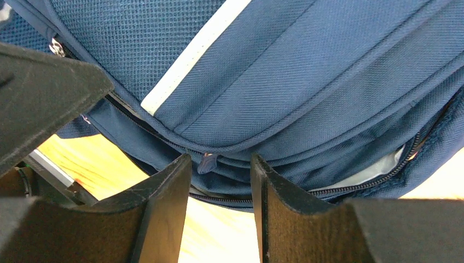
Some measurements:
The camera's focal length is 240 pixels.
(1) Please report the distance between the fingertips and the metal zipper slider at pixel (208, 164). I need it in m.
Solution: about 0.009m
(2) Exercise: find the lateral displacement from the fingertips to the bag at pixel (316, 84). I need it in m.
Solution: right by 0.044m
